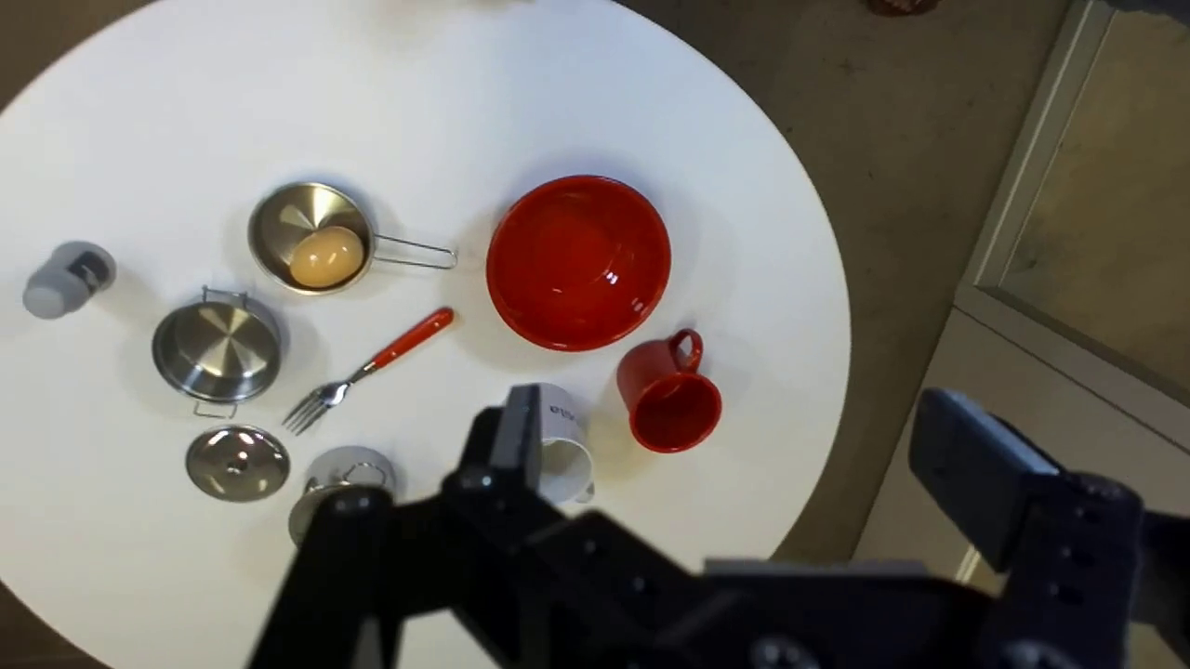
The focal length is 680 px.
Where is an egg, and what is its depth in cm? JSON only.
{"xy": [328, 257], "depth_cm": 56.2}
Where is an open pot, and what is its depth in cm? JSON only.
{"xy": [218, 348], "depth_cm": 61.1}
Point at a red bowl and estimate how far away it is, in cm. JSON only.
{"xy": [576, 264], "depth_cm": 63.9}
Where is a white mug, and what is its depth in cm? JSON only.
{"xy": [563, 437], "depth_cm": 62.7}
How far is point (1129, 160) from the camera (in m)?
1.256
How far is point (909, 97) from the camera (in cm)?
125.0
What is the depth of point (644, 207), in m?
0.579
